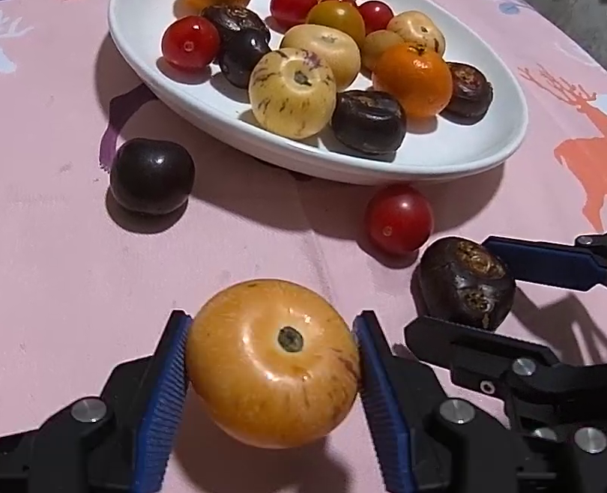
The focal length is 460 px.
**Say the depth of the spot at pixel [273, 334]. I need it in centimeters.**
The spot at pixel [273, 334] appears at a camera distance of 10.5 centimeters.

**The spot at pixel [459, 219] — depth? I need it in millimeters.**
From where the picture was taken, the spot at pixel [459, 219] is about 224 millimeters away.

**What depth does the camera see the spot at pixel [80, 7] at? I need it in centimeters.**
From the lens, the spot at pixel [80, 7] is about 26.2 centimeters away.

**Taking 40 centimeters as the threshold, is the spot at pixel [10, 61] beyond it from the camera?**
no

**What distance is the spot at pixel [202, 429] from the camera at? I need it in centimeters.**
The spot at pixel [202, 429] appears at a camera distance of 13.3 centimeters.

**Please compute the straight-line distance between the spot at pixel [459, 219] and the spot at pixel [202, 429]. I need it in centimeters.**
Straight-line distance, the spot at pixel [459, 219] to the spot at pixel [202, 429]: 15.9 centimeters.

